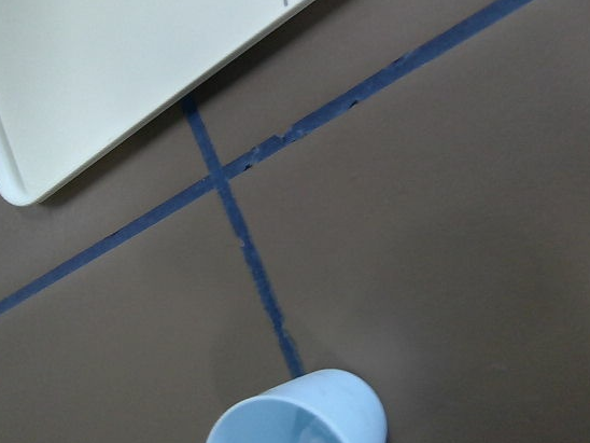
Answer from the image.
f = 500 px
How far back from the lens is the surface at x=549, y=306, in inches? 9.8 in
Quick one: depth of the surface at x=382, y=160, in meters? 0.280 m
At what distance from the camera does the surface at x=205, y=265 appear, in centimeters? 32.3 cm
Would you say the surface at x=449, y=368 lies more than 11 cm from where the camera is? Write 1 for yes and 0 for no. 1
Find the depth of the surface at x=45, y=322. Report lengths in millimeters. 377 mm
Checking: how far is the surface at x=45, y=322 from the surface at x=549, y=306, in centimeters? 34.3 cm
